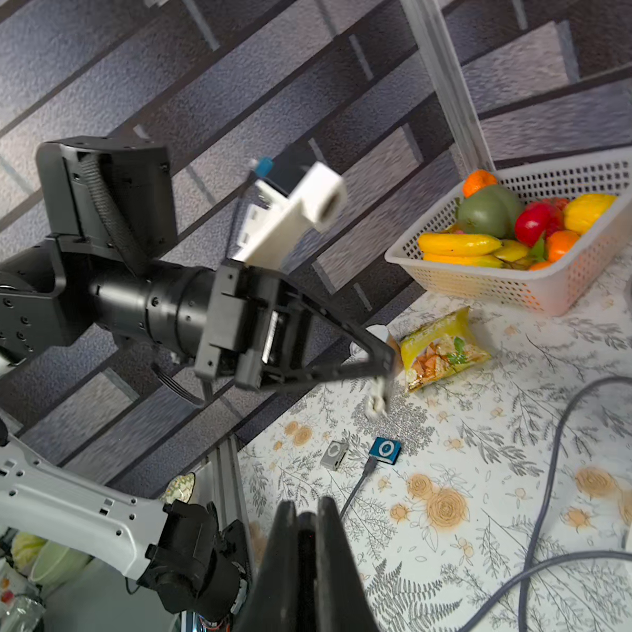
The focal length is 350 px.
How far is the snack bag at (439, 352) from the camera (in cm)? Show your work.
Physical span ≈ 8.8 cm
Endpoints: (427, 324), (451, 377)
Apparent span = sqrt((451 - 427)^2 + (377 - 324)^2) = 58 px
Depth = focal length * physical span / apparent span = 350 * 8.8 / 58 = 53.1 cm
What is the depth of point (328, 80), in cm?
62.5
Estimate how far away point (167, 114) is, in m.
0.564
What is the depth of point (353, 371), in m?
0.208
